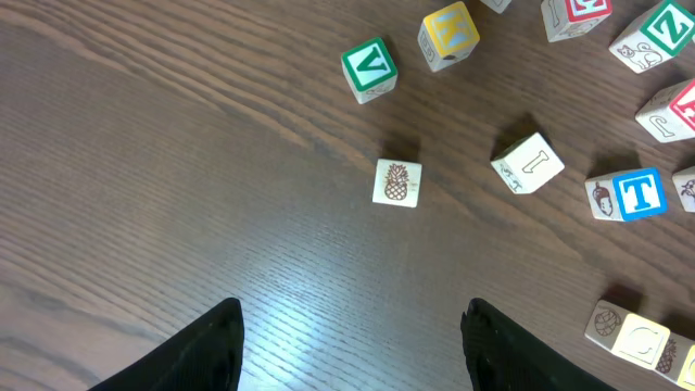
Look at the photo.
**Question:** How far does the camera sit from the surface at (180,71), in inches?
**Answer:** 10.9

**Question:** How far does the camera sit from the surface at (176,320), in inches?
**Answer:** 10.8

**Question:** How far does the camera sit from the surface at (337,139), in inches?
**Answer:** 10.7

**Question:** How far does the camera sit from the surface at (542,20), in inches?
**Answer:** 10.4

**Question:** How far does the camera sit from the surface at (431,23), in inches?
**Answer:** 9.3

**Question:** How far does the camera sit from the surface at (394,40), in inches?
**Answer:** 10.6

